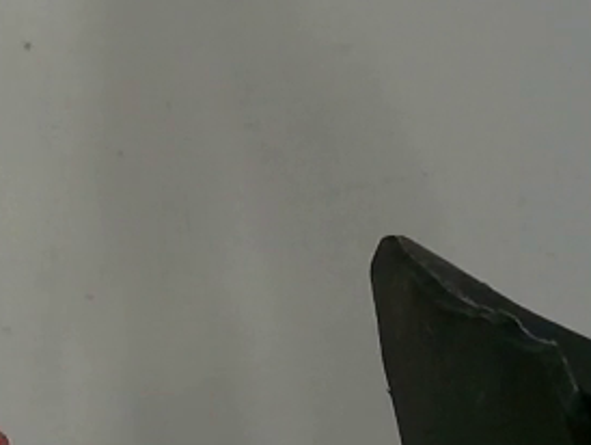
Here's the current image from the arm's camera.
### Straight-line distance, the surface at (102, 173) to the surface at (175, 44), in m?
0.115 m

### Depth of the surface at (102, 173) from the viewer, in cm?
47.6 cm

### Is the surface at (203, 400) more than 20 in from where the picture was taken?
No

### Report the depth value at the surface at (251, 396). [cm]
41.9 cm

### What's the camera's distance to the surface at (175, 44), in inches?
21.3 in

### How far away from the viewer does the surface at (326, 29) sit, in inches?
22.4 in

